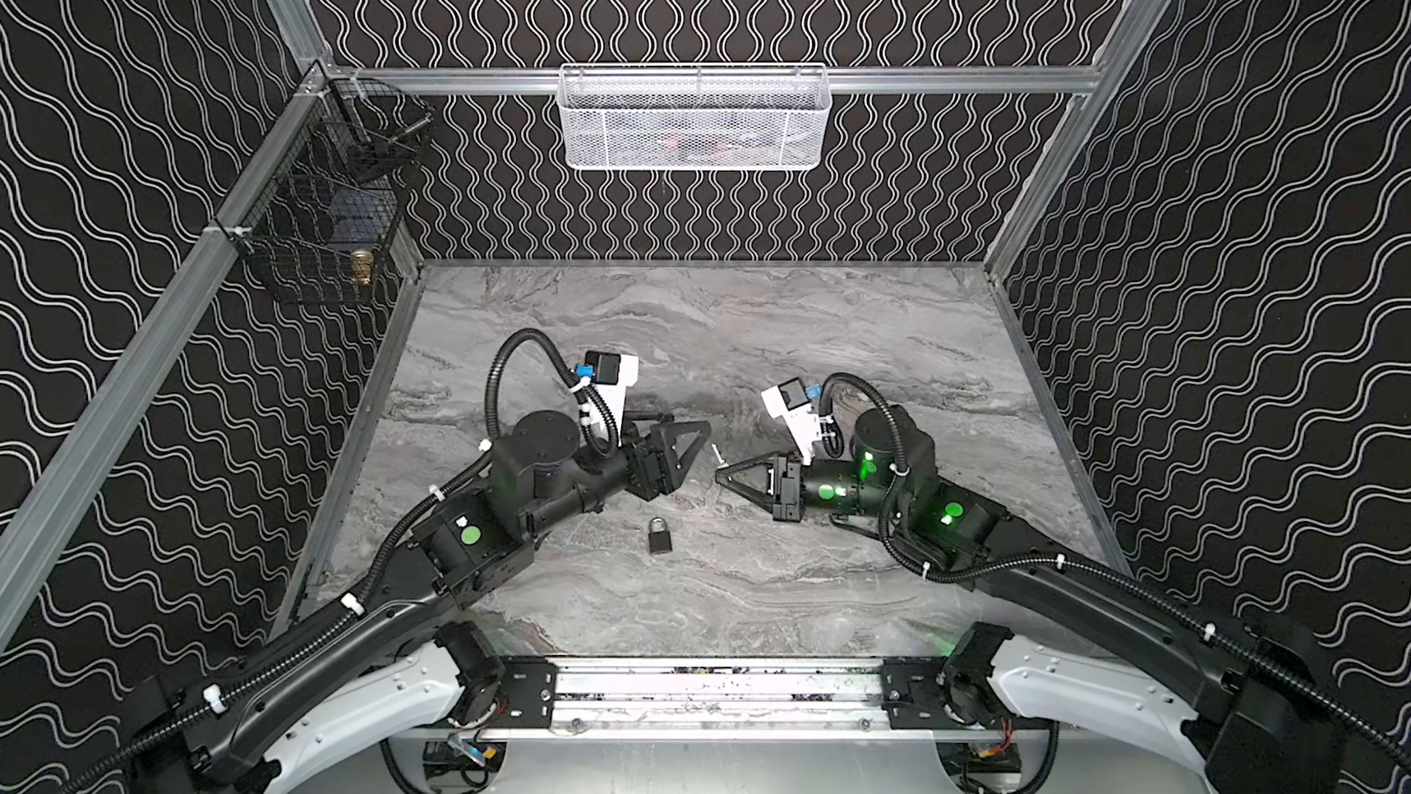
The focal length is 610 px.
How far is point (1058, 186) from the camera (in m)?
1.070
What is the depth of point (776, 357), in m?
1.087
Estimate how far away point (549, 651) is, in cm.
79.5
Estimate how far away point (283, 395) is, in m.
0.862
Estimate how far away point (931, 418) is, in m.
1.009
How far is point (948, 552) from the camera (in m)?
0.550
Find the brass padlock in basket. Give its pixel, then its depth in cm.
(360, 257), 82.6 cm
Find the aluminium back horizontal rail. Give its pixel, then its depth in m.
(1075, 77), 0.954 m
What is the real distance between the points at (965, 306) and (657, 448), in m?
0.814
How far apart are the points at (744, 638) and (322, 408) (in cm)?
72.1
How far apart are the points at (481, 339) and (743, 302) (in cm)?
48.7
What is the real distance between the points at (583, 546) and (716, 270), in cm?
58.8
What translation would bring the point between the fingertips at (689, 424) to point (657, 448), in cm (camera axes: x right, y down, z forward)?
-3.4, 1.2, -7.6
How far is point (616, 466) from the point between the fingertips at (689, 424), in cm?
11.3
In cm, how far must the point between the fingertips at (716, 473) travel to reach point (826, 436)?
13.0
